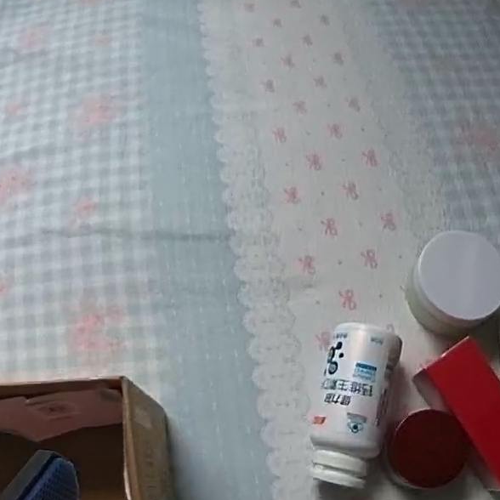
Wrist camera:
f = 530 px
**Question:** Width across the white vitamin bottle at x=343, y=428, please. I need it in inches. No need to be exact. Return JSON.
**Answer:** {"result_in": 2}

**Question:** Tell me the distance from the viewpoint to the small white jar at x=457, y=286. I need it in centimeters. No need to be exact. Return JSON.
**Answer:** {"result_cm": 36}

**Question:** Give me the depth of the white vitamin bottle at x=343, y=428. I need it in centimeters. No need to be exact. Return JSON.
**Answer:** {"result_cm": 32}

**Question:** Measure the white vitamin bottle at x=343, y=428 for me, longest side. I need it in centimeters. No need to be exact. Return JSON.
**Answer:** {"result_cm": 10}

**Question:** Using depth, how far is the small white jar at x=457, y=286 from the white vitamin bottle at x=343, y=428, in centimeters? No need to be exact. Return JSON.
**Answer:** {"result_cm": 13}

